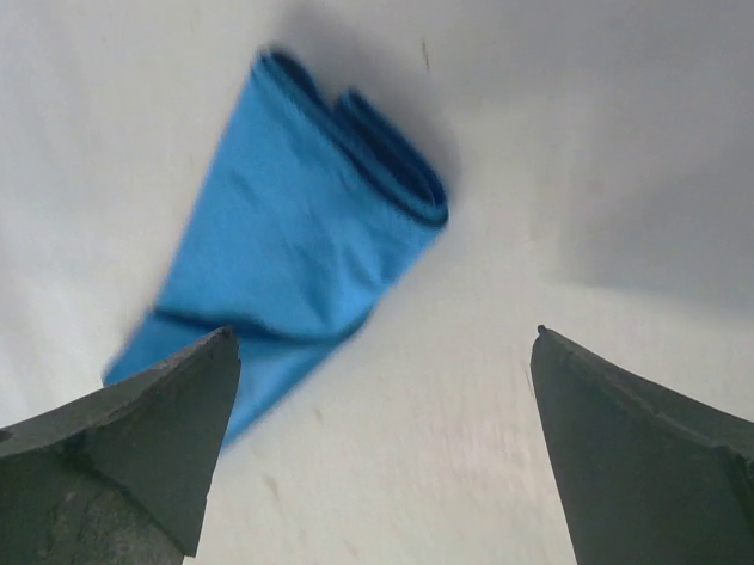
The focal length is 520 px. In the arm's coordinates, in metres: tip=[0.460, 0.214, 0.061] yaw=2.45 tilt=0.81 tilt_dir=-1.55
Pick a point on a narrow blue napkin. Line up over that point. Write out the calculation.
Narrow blue napkin: pixel (319, 215)
Spot straight below the gripper: (457, 292)
Error right in the image ~ -0.049 m
Error up in the image ~ 0.025 m
Image right, in the arm's axes = (cos(yaw), sin(yaw)) = (cos(2.45), sin(2.45)) = (-0.770, 0.638)
Image up, in the arm's axes = (-sin(yaw), cos(yaw)) = (-0.638, -0.770)
Move = error right * image right + error up * image up = -0.049 * (-0.770, 0.638) + 0.025 * (-0.638, -0.770) = (0.022, -0.051) m
New position = tip + move = (0.460, 0.214) + (0.022, -0.051) = (0.482, 0.163) m
Distance to move = sqrt(0.022**2 + (-0.051)**2) = 0.056 m
Lined up before moving (within 0.02 m)? 0.056 >= 0.02, so no
